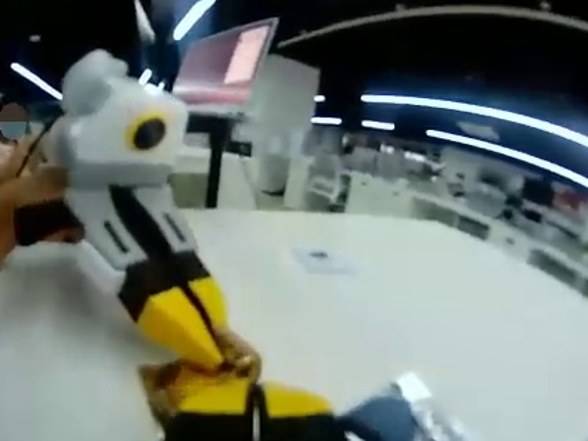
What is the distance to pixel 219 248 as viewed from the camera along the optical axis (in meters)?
0.326

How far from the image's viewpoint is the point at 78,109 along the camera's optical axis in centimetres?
12.2

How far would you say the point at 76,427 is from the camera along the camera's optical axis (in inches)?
2.97

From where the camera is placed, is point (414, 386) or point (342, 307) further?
point (342, 307)

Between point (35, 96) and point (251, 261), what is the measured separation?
6.080 m

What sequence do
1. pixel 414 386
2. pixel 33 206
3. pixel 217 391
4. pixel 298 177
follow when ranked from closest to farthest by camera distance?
pixel 217 391
pixel 33 206
pixel 414 386
pixel 298 177

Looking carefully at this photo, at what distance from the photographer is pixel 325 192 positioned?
3.427m

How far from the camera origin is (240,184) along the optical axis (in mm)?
1983

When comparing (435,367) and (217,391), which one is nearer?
(217,391)

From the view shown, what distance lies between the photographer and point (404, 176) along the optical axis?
15.309 ft

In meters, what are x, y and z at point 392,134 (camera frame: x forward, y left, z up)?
(4.976, -1.822, 1.600)

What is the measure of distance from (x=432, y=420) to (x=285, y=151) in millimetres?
4515

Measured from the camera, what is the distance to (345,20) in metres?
2.946

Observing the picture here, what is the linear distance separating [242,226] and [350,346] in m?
0.279

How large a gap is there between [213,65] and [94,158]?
0.622m

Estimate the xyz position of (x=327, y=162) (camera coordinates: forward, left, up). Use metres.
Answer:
(3.435, -0.405, 0.702)

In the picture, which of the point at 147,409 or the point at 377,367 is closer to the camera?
the point at 147,409

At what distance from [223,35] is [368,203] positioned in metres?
2.346

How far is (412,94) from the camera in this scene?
13.942 ft

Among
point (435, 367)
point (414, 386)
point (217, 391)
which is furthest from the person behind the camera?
point (435, 367)

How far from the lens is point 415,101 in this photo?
14.076ft

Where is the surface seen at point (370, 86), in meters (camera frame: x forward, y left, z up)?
(4.647, -1.390, 2.396)

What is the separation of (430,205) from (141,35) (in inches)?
102.89
